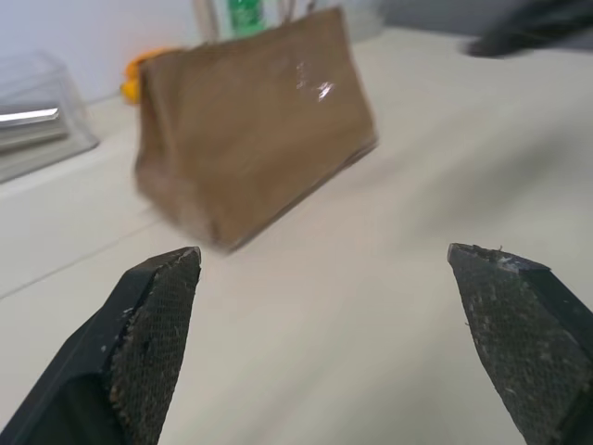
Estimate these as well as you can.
bag (x, y): (251, 130)
